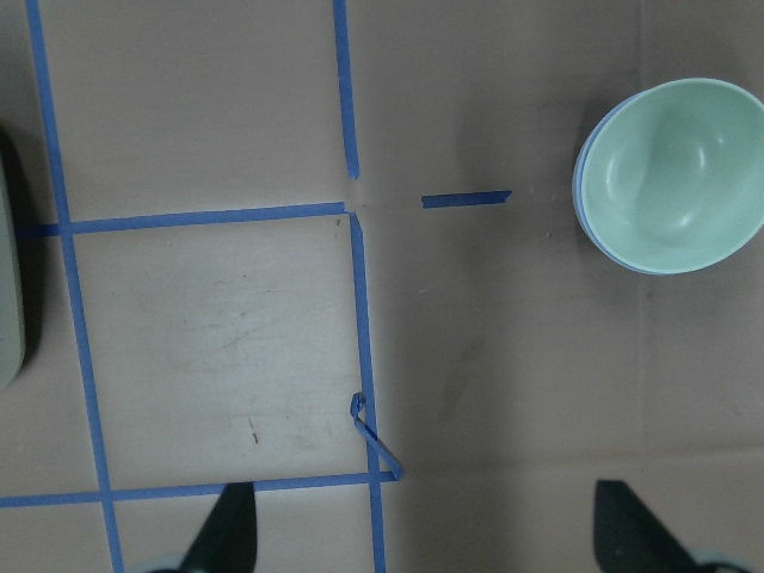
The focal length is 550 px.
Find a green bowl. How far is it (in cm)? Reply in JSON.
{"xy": [669, 173], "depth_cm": 43.9}
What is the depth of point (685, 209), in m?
0.440
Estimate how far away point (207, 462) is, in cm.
49.0
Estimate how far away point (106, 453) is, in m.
0.487
